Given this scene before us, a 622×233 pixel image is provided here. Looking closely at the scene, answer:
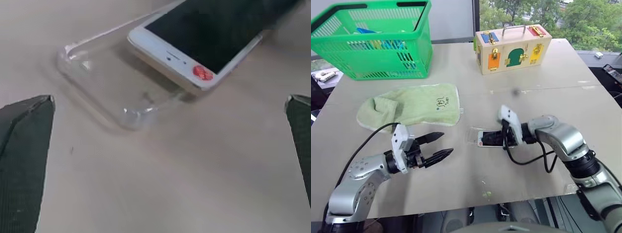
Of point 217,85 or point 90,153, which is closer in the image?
point 90,153

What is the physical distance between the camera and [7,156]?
0.07 metres

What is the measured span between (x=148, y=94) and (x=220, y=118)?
0.04 m

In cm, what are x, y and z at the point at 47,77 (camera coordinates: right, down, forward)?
(-5.4, -2.0, 19.4)

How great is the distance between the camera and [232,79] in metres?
0.23

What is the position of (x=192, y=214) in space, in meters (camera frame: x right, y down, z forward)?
(0.015, 0.040, 0.163)

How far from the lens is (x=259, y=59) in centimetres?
24.9

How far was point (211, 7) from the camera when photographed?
0.803 feet

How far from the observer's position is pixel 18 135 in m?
0.07

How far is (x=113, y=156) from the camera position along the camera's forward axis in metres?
0.17

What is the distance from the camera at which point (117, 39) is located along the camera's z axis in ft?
0.74

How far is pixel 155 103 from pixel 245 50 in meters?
0.06

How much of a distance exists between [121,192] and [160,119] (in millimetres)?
48

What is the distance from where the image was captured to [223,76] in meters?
0.21

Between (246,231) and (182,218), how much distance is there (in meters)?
0.03

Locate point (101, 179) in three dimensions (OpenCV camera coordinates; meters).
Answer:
(-0.023, 0.026, 0.164)

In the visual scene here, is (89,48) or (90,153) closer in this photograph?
(90,153)

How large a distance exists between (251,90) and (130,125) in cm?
8.0

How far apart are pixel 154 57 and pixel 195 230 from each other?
0.296 ft

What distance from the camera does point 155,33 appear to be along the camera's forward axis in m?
0.21
